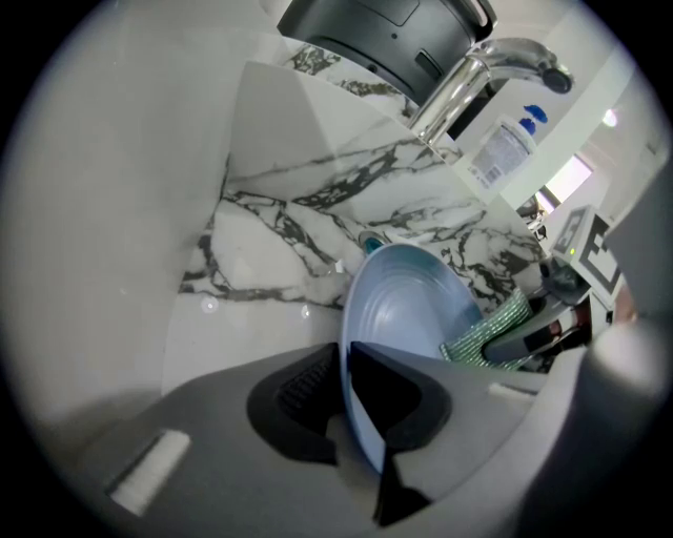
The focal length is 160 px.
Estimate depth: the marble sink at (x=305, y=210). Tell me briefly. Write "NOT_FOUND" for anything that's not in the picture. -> Depth: 0.184m.
